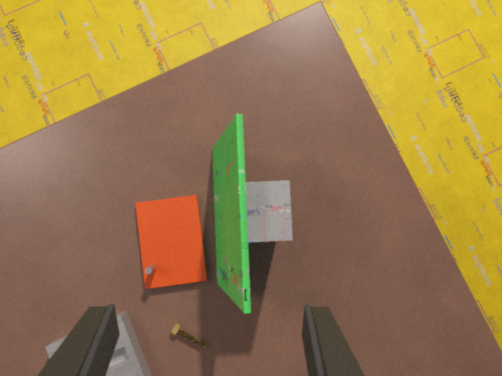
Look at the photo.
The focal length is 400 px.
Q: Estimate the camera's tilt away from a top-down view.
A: ~5°
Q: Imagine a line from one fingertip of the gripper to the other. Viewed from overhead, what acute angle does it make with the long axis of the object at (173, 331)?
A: ~29°
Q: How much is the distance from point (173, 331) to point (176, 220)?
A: ~11 cm
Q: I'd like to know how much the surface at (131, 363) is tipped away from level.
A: ~1°
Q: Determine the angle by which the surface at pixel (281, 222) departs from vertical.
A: ~90°
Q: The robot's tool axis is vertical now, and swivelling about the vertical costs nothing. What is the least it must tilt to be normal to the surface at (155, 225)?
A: ~0°
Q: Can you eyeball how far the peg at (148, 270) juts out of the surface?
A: ~2 cm
